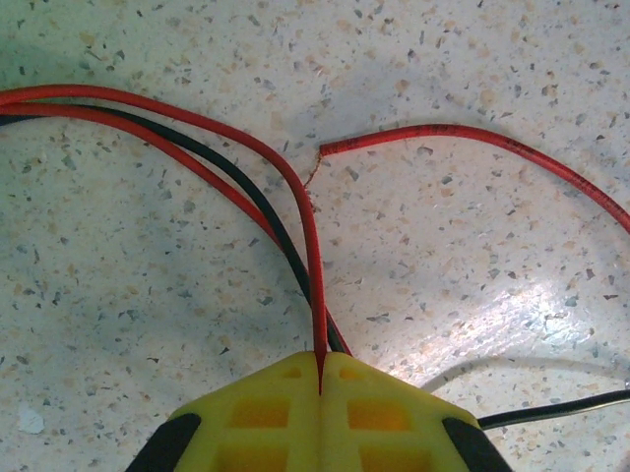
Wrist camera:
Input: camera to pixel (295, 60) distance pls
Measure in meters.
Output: 0.106
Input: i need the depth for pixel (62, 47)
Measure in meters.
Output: 0.104
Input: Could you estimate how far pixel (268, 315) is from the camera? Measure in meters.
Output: 0.114
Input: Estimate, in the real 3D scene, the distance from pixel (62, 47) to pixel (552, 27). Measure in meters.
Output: 0.136
